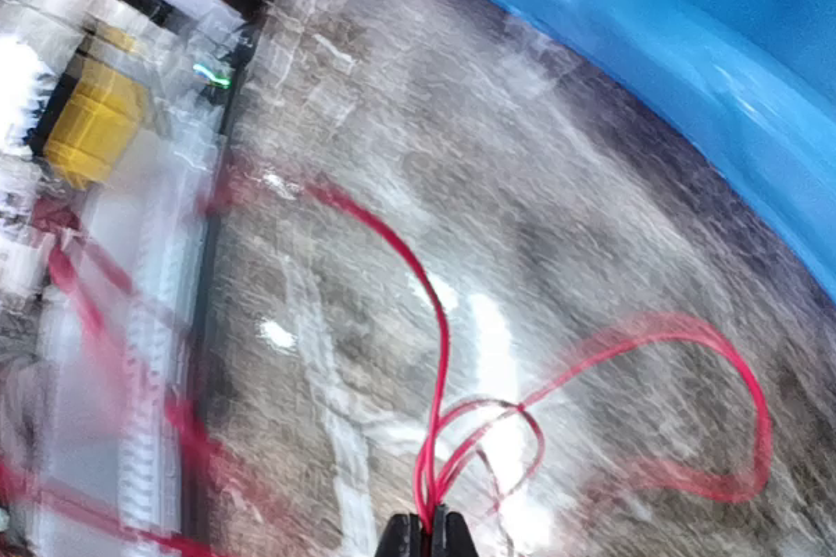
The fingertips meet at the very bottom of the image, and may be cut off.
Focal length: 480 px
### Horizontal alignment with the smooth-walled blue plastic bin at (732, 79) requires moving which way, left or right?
Right.

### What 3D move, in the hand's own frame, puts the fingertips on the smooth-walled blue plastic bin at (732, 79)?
Right by 2.5 inches, up by 3.7 inches, forward by 1.1 inches.

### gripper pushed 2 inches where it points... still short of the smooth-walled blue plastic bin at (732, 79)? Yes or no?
No.

